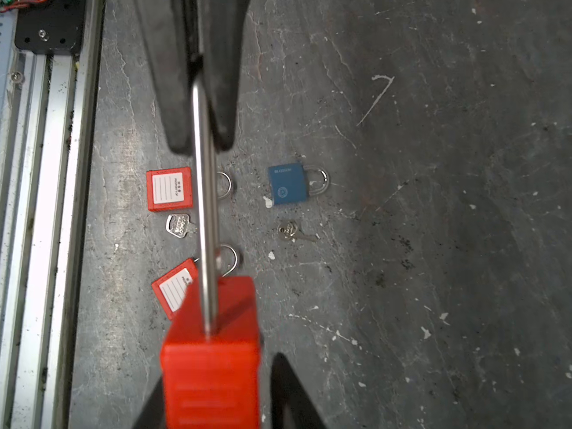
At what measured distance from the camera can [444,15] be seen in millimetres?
375

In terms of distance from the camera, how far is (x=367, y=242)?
13.12 inches

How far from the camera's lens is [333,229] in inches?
12.90

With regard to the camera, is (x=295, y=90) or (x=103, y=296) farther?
(x=295, y=90)

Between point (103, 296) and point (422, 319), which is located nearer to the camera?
point (103, 296)

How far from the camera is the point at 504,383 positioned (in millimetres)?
347

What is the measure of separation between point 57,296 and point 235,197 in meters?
0.21

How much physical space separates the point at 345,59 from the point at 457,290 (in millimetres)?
259

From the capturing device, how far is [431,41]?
14.51 inches

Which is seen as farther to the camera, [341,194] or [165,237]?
[341,194]

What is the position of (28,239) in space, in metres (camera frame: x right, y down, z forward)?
(-0.270, 0.025, 0.270)

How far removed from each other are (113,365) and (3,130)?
0.856ft

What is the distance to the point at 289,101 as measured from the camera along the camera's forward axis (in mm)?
331

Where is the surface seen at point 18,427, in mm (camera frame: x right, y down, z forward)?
(-257, 193, 253)

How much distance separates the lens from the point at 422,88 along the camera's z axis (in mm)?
361

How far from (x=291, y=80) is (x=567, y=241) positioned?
32.9cm

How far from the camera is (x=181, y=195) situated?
281mm

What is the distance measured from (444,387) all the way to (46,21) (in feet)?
1.81

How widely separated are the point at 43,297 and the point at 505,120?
0.52m

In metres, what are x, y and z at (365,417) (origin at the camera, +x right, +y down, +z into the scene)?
(0.072, 0.182, 0.318)

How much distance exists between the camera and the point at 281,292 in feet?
1.02
